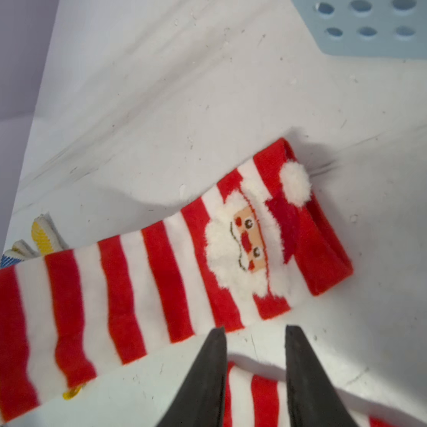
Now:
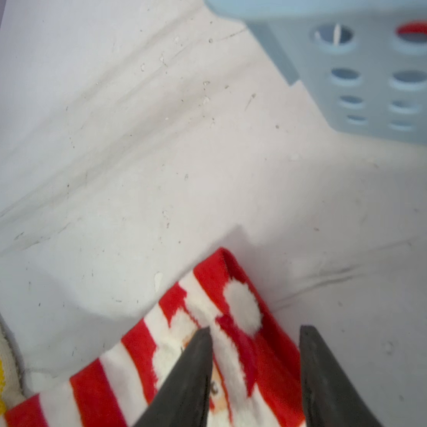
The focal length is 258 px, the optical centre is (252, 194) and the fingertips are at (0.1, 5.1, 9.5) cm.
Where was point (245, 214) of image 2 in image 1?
[252, 131]
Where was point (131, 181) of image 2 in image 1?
[163, 116]
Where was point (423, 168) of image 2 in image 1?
[390, 77]
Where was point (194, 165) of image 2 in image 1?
[214, 97]
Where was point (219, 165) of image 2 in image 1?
[233, 95]
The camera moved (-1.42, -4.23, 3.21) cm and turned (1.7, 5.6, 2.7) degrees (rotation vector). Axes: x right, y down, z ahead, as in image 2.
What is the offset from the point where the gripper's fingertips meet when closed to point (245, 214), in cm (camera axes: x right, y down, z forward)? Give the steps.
Match in image 1: (252, 131)
Lens distortion: small, but non-square pixels can throw off triangulation
Depth by eye ≈ 13.4 cm
Right of the camera = (x − centre x) × depth ÷ focal length = (245 − 252) × 13.4 ÷ 258 = -0.4 cm
Down from the camera = (y − centre y) × depth ÷ focal length = (214 − 194) × 13.4 ÷ 258 = 1.0 cm
Offset = (right, down, depth) − fingertips = (-0.4, 1.0, 13.4) − (0.1, 5.1, 9.5) = (-0.5, -4.1, 3.9) cm
Between the fingers? no
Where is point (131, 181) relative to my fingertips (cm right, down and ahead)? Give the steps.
Match in image 1: (163, 116)
Lens distortion: small, but non-square pixels can throw off triangulation
Depth by eye ≈ 17.5 cm
Right of the camera = (x − centre x) × depth ÷ focal length = (131 − 252) × 17.5 ÷ 258 = -8.2 cm
Down from the camera = (y − centre y) × depth ÷ focal length = (181 − 194) × 17.5 ÷ 258 = -0.9 cm
Offset = (right, down, depth) − fingertips = (-8.2, -0.9, 17.5) − (0.1, 5.1, 9.5) = (-8.3, -6.0, 8.0) cm
Between the fingers? no
